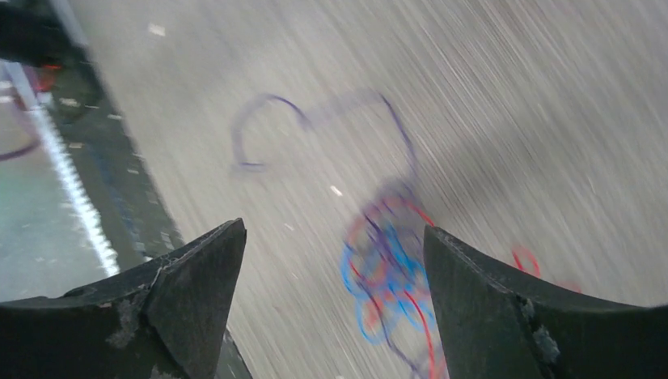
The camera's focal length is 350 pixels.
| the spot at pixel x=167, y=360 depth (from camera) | 0.085 m |
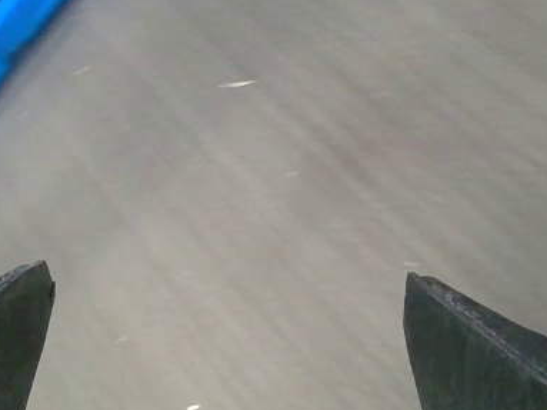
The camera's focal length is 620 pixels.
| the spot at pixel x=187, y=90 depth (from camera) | 0.491 m |
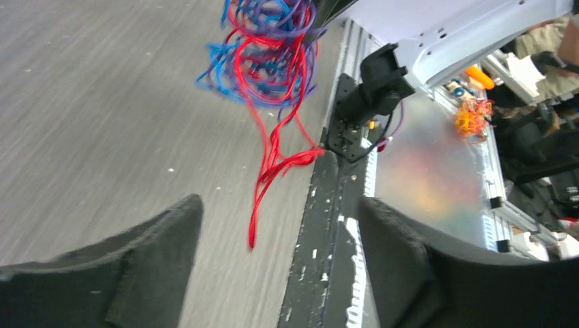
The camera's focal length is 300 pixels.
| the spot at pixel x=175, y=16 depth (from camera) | 0.455 m |
